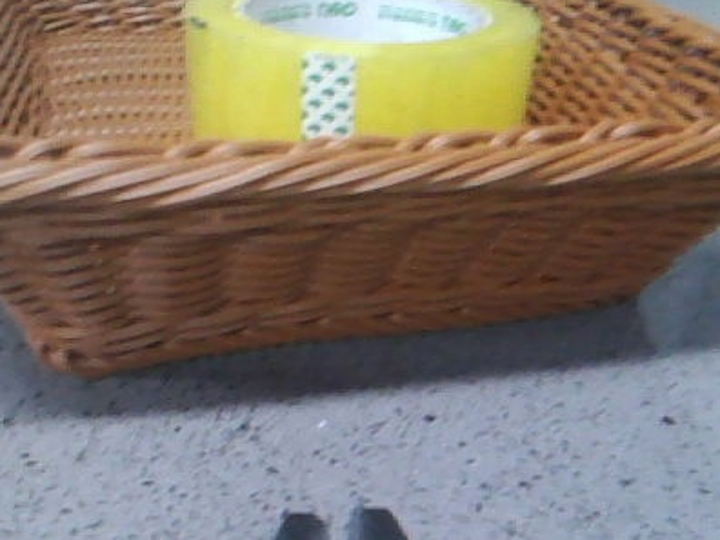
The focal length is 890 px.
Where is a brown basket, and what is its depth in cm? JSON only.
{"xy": [10, 100], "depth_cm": 29.8}
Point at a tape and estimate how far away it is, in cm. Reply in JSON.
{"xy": [328, 53], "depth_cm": 24.3}
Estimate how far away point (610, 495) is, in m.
0.197
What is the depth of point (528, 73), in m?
0.275
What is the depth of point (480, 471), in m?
0.201
